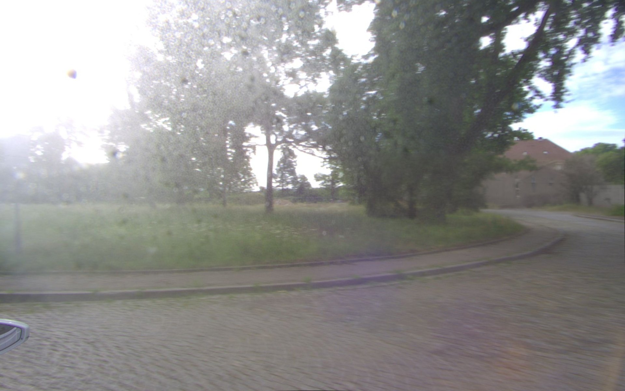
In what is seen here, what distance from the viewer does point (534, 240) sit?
459 inches

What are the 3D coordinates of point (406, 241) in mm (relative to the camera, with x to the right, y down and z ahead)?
(2881, 1181, 9836)

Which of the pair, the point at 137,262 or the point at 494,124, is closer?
the point at 137,262

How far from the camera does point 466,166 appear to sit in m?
36.1

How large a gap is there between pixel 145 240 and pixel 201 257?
5.37ft

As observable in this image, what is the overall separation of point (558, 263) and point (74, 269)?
11.4 meters

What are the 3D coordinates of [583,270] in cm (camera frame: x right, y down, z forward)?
(613, 150, 724)

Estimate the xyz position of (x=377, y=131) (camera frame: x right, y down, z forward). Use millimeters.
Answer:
(3119, -3228, 15405)

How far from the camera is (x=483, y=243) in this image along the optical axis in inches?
409

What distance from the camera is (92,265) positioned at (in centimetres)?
696

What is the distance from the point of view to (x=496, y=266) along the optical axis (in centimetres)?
782

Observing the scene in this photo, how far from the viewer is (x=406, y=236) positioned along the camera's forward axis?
1039 cm

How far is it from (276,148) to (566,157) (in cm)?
8635

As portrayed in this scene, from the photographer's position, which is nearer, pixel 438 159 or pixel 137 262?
pixel 137 262

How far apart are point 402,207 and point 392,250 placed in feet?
42.3

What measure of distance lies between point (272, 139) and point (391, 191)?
978cm

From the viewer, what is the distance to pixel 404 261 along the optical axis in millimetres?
8093

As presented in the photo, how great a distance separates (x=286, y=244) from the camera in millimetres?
8464

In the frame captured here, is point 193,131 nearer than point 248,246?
No

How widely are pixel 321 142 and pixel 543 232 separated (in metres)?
13.9

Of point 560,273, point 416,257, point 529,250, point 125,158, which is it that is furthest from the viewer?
point 125,158

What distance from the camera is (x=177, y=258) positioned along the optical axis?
24.1ft

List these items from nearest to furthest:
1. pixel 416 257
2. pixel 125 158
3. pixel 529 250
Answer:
pixel 416 257, pixel 529 250, pixel 125 158
